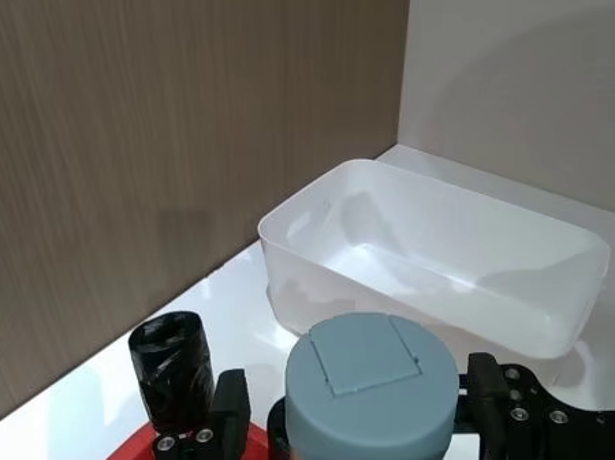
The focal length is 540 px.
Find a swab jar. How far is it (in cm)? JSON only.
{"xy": [371, 395], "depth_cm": 15.9}
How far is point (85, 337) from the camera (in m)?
0.504
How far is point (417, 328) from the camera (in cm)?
17.6
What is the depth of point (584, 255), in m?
0.528
